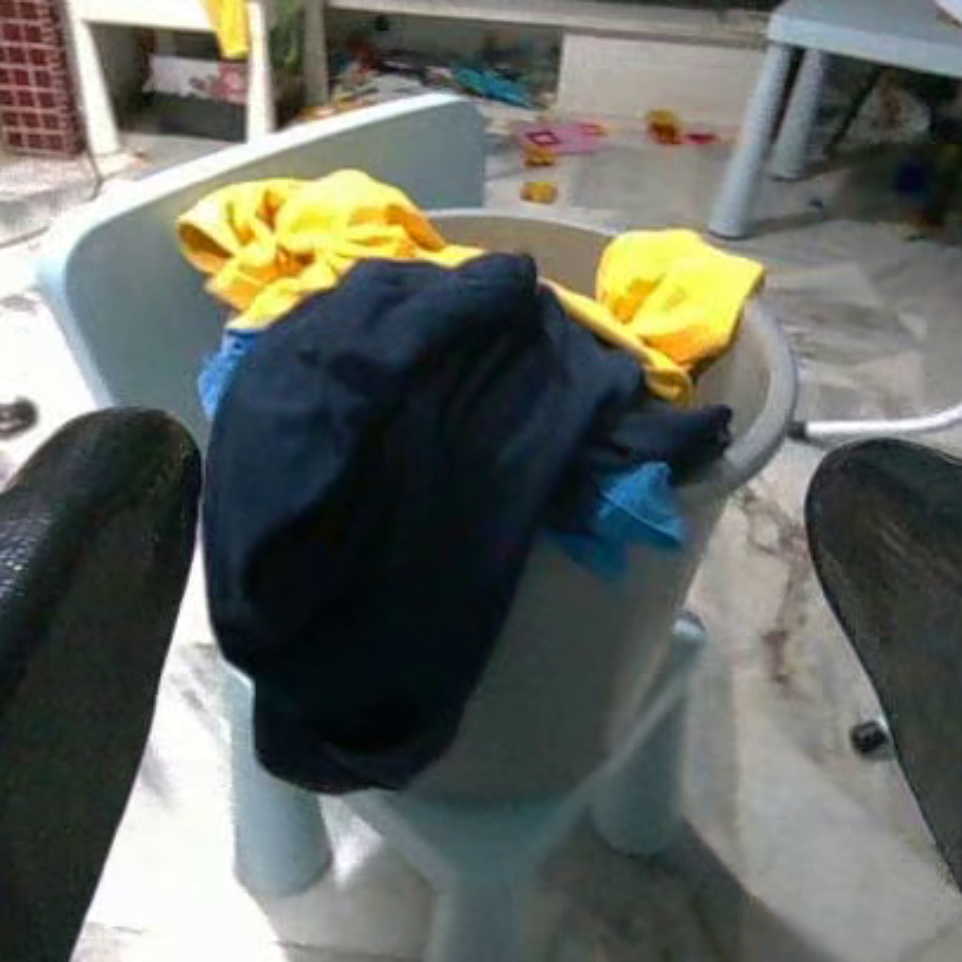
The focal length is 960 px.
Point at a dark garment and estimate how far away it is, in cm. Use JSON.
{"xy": [405, 426], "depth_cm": 37.8}
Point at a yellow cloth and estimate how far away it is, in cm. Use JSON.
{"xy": [273, 242], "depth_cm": 53.3}
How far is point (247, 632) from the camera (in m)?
0.368
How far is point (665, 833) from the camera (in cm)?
89.9
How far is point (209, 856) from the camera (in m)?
0.880
